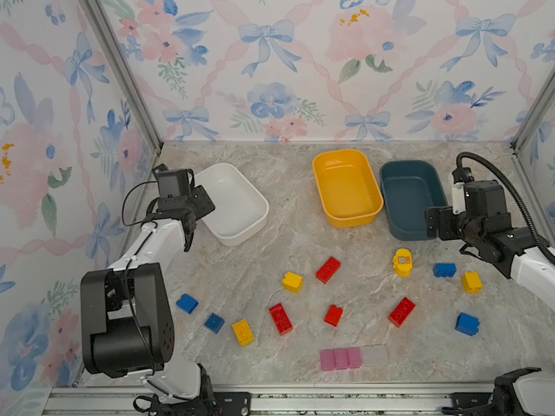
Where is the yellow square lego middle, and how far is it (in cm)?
(291, 282), 90.9 cm
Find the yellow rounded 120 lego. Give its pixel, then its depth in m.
(403, 257), 0.946 m
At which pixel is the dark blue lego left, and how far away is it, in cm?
(214, 322), 85.8 cm
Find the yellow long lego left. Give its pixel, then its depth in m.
(242, 327), 0.848 m
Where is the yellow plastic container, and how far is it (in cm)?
(347, 188), 116.4 cm
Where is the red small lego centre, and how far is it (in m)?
(334, 313), 0.881 m
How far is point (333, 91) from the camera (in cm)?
111.9
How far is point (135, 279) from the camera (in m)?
0.471
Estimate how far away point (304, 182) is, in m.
1.134
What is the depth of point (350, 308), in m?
0.896
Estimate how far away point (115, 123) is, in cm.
103.9
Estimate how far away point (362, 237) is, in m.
1.017
